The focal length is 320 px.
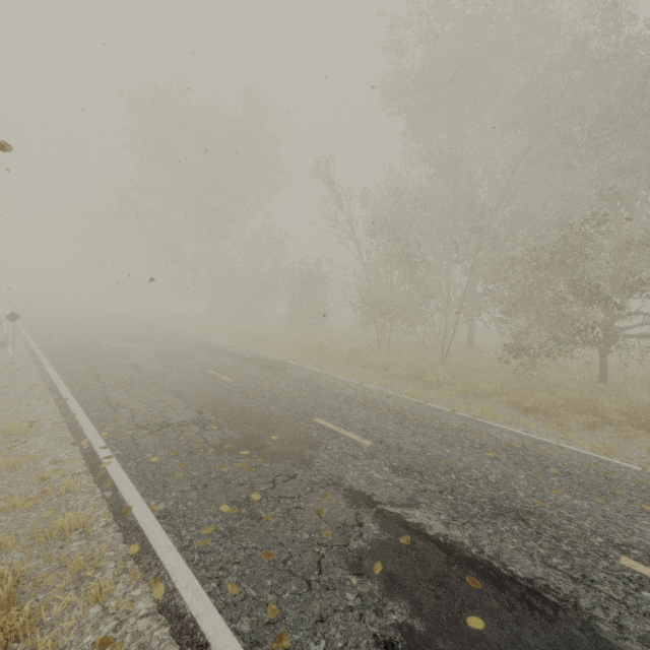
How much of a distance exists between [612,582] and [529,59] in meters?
16.0

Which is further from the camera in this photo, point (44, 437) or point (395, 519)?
point (44, 437)

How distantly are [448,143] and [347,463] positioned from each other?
1367 centimetres

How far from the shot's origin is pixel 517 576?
335 centimetres

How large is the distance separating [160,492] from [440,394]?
8480 mm

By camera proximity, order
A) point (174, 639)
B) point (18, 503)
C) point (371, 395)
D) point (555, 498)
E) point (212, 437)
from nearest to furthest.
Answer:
point (174, 639), point (18, 503), point (555, 498), point (212, 437), point (371, 395)

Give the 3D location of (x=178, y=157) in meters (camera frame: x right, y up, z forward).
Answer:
(-12.34, 14.05, 27.33)

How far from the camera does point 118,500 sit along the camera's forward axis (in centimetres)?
430

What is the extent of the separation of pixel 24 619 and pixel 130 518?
50.0 inches

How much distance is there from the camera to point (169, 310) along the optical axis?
31969mm

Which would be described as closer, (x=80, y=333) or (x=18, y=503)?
(x=18, y=503)

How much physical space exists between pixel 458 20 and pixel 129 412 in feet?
64.4

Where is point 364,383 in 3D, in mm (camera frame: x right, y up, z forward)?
(1332, -1989, 11070)

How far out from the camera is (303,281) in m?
22.6

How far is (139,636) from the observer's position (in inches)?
109

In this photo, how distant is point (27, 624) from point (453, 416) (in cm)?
787

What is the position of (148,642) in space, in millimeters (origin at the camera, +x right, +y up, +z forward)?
(-1468, -2644, 2707)

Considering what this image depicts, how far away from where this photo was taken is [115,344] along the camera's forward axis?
13641 millimetres

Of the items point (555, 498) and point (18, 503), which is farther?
point (555, 498)

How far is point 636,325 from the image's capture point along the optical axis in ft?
41.1

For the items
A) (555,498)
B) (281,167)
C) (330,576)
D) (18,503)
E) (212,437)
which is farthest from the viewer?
(281,167)

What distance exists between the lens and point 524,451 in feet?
20.9
